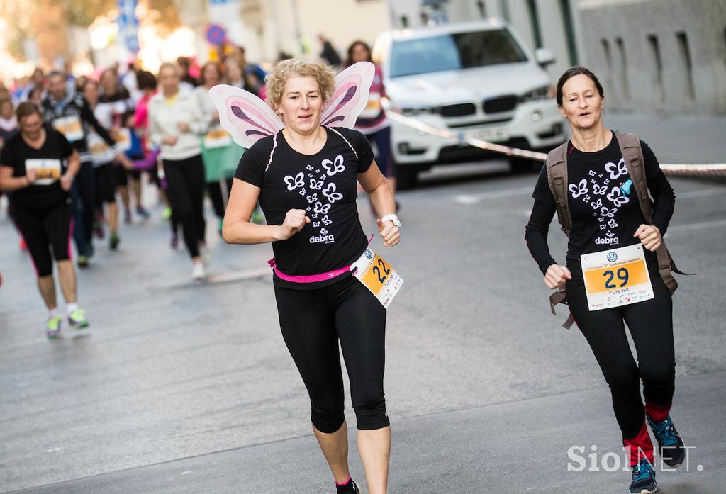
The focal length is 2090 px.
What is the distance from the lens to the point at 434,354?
13126 millimetres

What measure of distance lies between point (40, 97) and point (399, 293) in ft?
54.3

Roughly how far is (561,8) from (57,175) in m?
31.5

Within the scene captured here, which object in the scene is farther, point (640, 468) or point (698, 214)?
point (698, 214)

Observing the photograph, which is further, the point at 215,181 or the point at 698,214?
the point at 215,181

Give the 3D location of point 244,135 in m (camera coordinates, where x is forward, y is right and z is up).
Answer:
(8.65, -0.49, 0.46)

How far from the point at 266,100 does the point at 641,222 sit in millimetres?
1585

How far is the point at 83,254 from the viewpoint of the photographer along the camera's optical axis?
2444 centimetres

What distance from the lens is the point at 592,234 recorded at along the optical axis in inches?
320

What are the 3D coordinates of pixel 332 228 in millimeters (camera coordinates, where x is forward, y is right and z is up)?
(8123, -117, 72)

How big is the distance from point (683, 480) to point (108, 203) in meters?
19.3

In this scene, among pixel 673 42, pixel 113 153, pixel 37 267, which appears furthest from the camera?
pixel 673 42

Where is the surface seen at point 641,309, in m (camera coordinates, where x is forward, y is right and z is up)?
(8.04, 1.07, -0.24)

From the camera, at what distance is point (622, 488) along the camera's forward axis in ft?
27.1

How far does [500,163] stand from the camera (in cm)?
3301

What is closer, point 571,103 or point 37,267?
point 571,103

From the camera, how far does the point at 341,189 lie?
8.15 metres

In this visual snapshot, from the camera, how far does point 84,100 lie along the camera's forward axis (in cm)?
2489

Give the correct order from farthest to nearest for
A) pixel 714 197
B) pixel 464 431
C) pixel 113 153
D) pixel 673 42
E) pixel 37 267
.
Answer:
pixel 673 42 > pixel 113 153 > pixel 714 197 > pixel 37 267 > pixel 464 431

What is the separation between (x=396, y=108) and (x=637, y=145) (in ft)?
66.7

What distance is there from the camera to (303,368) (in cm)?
829

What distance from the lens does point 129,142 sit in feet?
104

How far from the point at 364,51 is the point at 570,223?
590 inches
